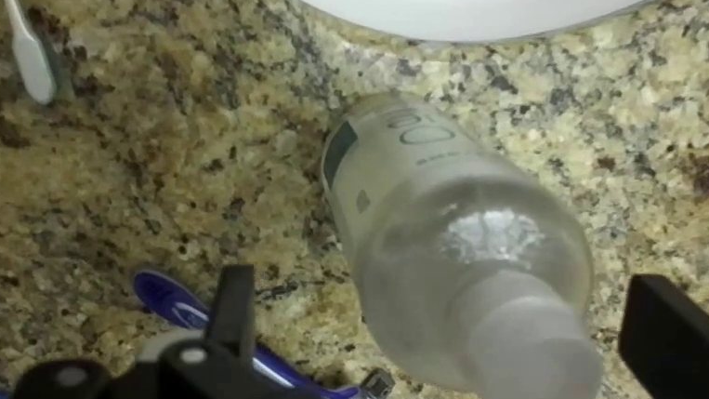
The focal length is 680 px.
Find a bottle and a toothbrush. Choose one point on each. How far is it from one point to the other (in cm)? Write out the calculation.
Bottle: at (463, 241), depth ≈ 15.1 cm
Toothbrush: at (37, 73), depth ≈ 24.4 cm
Offset in the image plane ≈ 14.4 cm
Depth offset = 24.4 - 15.1 = 9.3 cm
Distance = sqrt(offset in the image plane^2 + depth offset^2) = sqrt(14.4^2 + 9.3^2) = 17.1 cm
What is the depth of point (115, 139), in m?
0.269
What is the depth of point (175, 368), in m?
0.109
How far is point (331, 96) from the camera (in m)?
0.271
